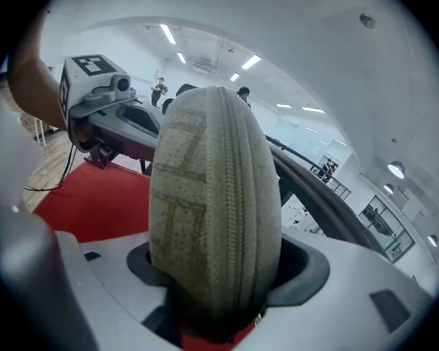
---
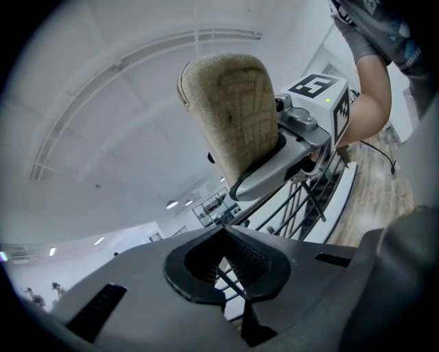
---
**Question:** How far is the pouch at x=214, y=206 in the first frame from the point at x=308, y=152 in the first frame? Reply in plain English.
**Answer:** 20.8 feet

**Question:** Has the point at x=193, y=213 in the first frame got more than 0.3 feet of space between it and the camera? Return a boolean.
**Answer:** false

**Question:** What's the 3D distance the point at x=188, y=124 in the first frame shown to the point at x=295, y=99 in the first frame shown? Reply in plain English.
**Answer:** About 21.9 feet.

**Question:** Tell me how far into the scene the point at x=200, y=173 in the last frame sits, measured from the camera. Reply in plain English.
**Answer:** About 20.7 feet.

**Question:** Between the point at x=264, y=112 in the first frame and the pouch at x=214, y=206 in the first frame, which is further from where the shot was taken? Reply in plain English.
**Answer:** I'd go with the point at x=264, y=112 in the first frame.

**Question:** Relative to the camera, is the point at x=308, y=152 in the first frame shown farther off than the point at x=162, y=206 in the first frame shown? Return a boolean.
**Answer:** true

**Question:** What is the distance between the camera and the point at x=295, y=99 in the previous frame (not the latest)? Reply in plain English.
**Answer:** About 13.4 feet from the camera.

